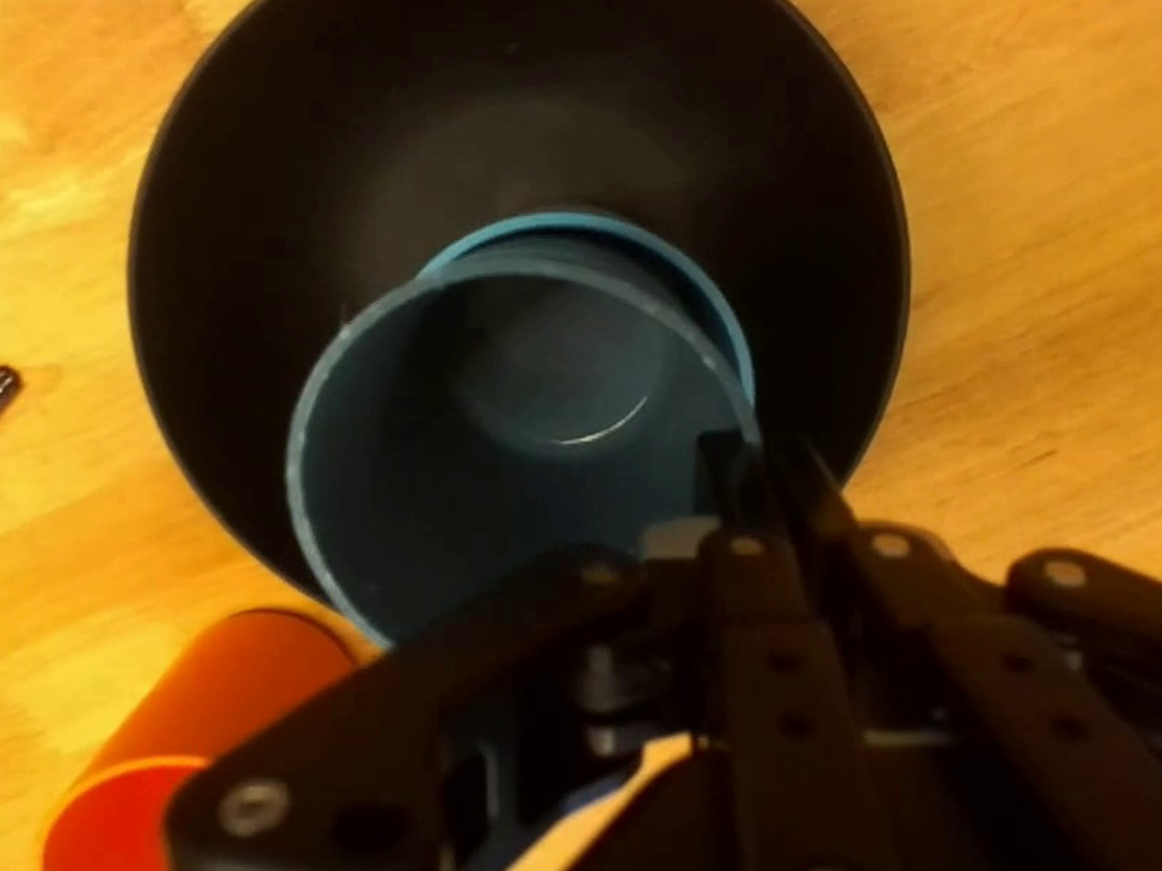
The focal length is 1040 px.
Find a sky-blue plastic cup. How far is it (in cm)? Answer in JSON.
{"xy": [517, 390], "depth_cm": 24.4}
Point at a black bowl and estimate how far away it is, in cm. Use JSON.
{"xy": [517, 56], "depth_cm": 26.5}
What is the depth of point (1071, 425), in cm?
31.2
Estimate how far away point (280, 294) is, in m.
0.268
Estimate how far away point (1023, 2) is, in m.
0.271
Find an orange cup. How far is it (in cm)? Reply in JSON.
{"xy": [264, 659], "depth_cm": 29.6}
